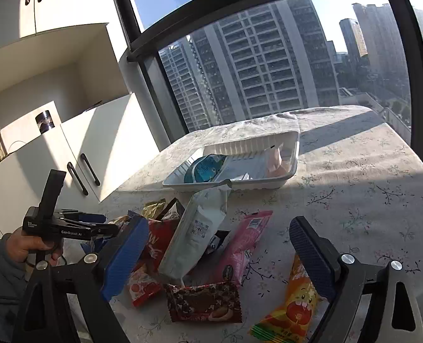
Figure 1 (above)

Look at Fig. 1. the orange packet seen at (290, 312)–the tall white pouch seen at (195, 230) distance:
13 centimetres.
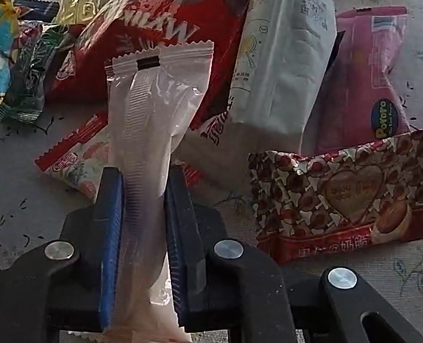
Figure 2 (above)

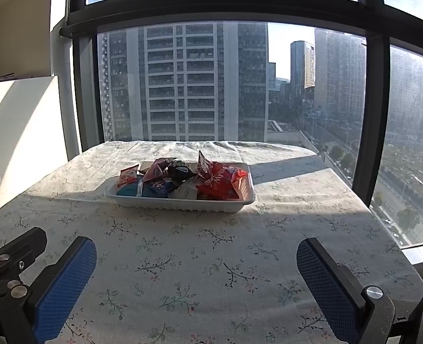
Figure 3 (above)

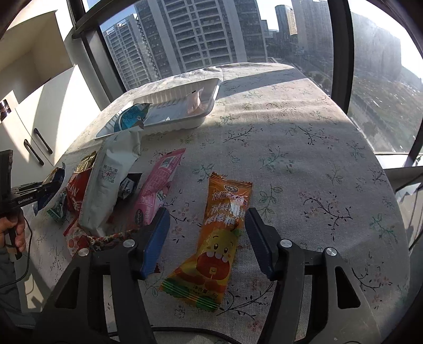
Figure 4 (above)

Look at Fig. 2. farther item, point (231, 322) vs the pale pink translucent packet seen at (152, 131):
The pale pink translucent packet seen at (152, 131).
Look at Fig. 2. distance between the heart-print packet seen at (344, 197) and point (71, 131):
14 centimetres.
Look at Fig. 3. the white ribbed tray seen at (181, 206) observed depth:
43 centimetres.
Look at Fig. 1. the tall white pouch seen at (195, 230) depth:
20 centimetres.
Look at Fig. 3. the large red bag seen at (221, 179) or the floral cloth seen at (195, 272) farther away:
The large red bag.
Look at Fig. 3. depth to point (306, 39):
76 centimetres.
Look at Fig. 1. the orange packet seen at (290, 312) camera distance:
11 centimetres.
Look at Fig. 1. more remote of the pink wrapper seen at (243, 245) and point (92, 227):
Point (92, 227).
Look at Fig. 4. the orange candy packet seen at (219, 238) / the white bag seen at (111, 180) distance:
12 centimetres.
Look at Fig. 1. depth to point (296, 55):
58 centimetres.
